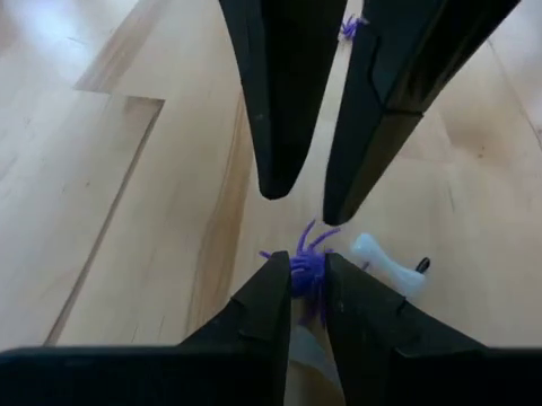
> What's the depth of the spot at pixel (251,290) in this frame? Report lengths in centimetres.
8.0 cm.
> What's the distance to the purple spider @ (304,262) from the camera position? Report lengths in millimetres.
115 mm.
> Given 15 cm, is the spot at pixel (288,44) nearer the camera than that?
Yes.
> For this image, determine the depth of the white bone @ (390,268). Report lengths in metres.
0.116 m.
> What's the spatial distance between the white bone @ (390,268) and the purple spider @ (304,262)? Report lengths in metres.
0.028 m.
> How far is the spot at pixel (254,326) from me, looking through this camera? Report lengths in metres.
0.064 m.
